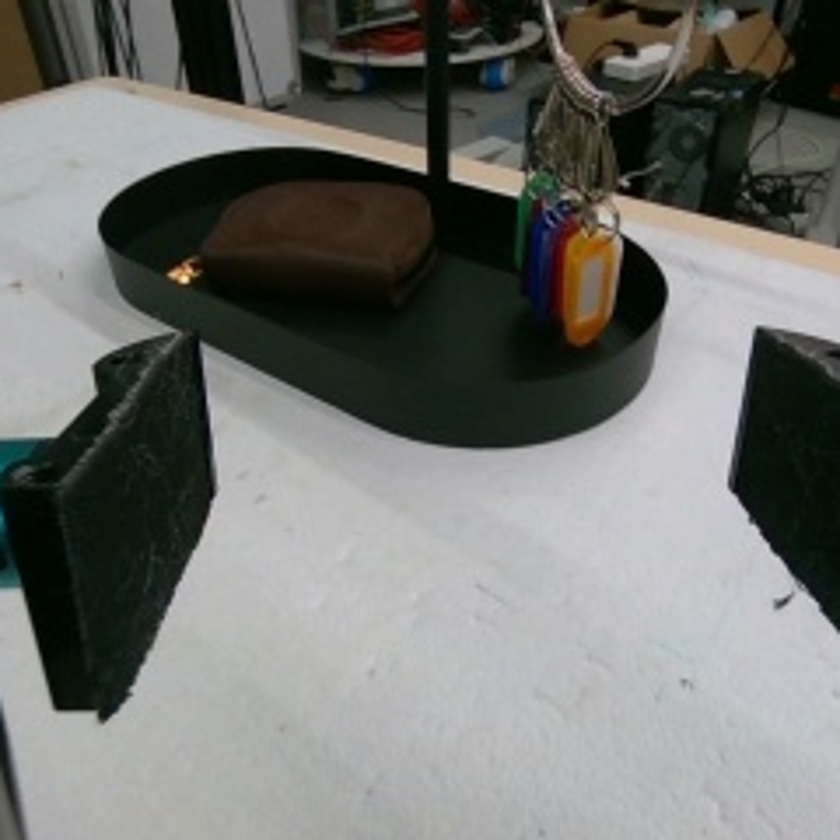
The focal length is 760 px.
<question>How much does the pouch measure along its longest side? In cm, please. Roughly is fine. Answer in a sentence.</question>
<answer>The true length of the pouch, not its pixel size, is 11 cm.</answer>
